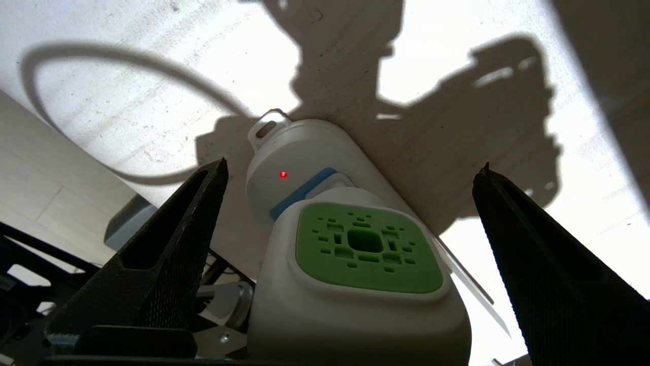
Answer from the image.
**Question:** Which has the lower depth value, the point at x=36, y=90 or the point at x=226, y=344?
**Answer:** point at x=36, y=90

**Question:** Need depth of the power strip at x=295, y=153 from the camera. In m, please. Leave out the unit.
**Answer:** 0.133

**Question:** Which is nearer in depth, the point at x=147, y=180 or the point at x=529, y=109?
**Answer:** point at x=529, y=109

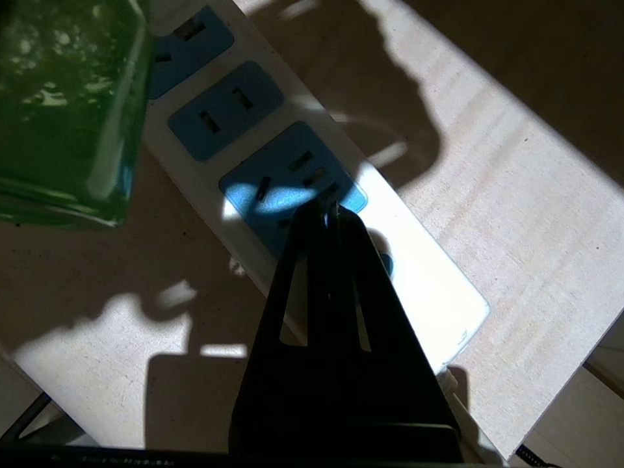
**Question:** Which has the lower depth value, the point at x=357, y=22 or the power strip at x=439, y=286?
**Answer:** power strip at x=439, y=286

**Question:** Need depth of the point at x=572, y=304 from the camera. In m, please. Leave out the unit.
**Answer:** 0.165

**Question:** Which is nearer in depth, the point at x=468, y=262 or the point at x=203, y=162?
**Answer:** point at x=203, y=162

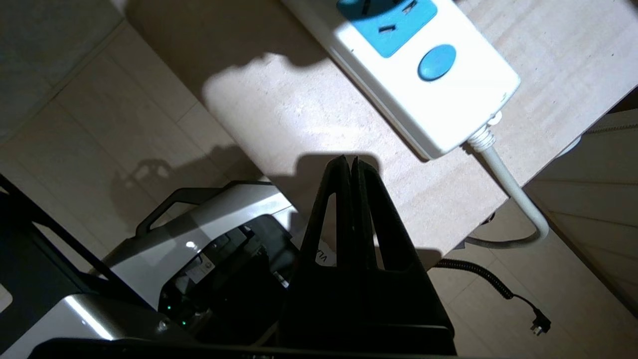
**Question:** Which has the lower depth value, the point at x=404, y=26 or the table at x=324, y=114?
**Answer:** point at x=404, y=26

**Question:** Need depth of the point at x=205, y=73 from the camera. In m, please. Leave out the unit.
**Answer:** 0.190

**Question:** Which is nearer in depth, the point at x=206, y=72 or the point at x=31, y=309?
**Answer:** point at x=206, y=72

